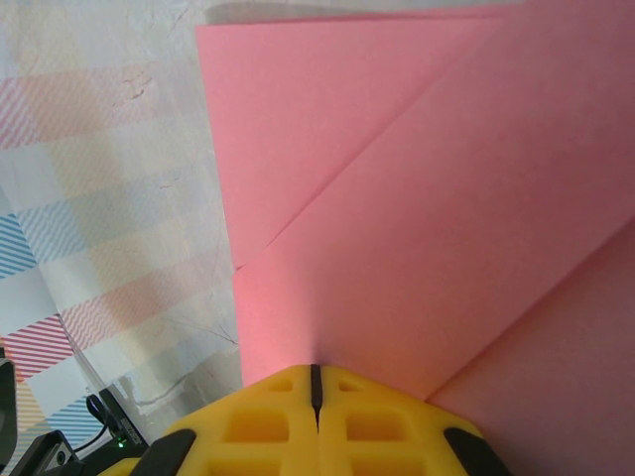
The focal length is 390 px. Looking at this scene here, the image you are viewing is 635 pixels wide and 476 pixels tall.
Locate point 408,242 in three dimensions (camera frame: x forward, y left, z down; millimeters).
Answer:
(60, -15, 0)

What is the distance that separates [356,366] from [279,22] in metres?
0.07

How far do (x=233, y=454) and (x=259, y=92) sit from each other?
6.1 cm

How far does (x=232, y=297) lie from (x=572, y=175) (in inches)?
3.67

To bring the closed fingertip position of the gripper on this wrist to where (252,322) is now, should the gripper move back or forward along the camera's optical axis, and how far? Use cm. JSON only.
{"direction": "forward", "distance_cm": 1.8}

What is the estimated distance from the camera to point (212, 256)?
0.375 feet

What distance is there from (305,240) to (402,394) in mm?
35

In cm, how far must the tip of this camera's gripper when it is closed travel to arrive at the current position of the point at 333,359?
1.0

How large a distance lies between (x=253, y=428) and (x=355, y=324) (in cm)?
2.7

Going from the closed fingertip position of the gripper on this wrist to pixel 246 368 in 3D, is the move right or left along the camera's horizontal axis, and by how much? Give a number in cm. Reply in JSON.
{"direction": "left", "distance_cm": 2.3}

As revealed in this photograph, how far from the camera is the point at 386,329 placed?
7.1cm

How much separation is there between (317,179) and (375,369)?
0.129 feet

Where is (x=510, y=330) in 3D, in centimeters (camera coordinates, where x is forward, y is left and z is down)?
(5.4, -2.7, 1.3)

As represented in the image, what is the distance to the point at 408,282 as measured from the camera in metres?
0.06

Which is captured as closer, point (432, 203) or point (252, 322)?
point (432, 203)

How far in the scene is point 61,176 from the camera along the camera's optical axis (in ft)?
0.73

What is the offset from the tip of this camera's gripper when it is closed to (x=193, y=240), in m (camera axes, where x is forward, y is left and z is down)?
(0.027, 0.038, -0.035)

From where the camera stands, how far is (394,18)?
0.160 feet

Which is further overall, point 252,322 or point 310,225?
point 252,322

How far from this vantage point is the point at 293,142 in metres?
0.07

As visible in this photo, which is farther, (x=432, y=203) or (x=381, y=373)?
(x=381, y=373)

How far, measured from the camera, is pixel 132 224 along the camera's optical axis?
0.16 m

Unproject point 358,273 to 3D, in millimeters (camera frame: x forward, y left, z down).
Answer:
(71, -8, 6)

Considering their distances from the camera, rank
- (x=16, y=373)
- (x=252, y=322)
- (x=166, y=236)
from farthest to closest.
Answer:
(x=16, y=373)
(x=166, y=236)
(x=252, y=322)

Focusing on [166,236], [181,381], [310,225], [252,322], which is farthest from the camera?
[181,381]

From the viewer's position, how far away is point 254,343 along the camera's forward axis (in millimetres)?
115

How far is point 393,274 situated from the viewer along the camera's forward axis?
0.213 ft
